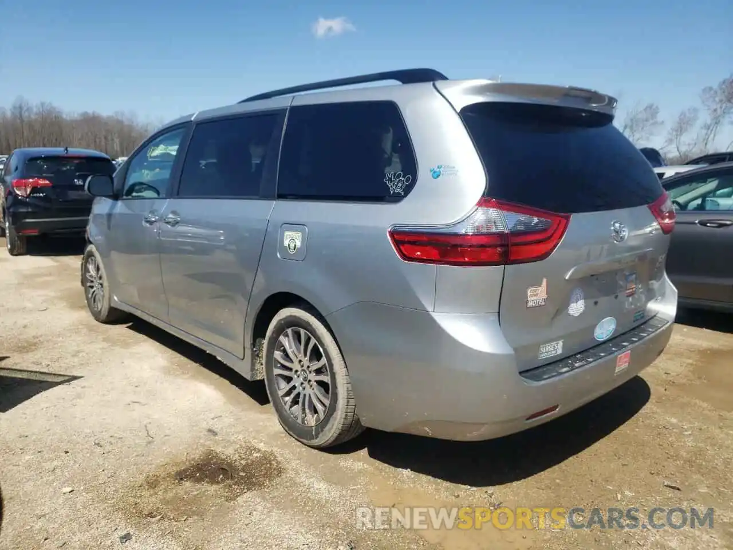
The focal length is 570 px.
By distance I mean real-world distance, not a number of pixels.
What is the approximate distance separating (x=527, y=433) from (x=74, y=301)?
213 inches

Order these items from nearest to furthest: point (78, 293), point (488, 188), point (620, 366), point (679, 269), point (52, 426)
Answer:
point (488, 188)
point (620, 366)
point (52, 426)
point (679, 269)
point (78, 293)

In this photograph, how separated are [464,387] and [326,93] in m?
1.79

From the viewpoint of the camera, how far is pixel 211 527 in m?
2.54

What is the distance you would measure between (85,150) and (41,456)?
330 inches

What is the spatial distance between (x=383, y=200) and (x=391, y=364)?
0.75 m

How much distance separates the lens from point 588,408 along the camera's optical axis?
12.0 feet

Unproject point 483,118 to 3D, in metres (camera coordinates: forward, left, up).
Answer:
(2.54, -0.52, 0.70)

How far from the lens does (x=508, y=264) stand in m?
2.34

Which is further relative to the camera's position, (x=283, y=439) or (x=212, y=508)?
(x=283, y=439)

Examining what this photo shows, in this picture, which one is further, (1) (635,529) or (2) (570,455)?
(2) (570,455)

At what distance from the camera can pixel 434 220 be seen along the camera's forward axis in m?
2.39

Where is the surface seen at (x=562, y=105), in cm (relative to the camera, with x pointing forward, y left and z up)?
(277, -95, 82)

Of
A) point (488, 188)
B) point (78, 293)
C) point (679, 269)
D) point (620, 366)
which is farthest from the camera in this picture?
point (78, 293)

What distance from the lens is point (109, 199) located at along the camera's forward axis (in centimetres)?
510

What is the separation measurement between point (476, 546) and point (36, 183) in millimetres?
9290

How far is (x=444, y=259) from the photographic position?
2.35 metres

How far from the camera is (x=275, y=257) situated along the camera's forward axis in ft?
10.2

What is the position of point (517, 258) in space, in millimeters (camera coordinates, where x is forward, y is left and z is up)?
(2352, -623, 67)

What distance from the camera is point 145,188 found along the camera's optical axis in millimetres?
4605

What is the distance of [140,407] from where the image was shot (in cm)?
375

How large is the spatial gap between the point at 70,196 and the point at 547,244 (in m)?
9.02
